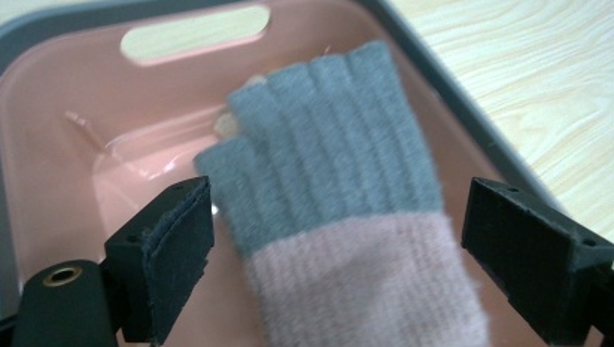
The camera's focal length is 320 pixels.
The pink bin at column 61, row 91 lies at roughly 16.8 cm from the camera.
Between the surface at column 200, row 127 and the surface at column 26, row 143, the object deeper in the scene is the surface at column 200, row 127.
Of the surface at column 321, row 233 and the surface at column 356, row 24, the more distant from the viewpoint is the surface at column 356, row 24.
Along the camera's viewing axis, the surface at column 356, row 172 is 17.9 cm out.
The camera sees the surface at column 543, row 224 at a depth of 6.9 cm.
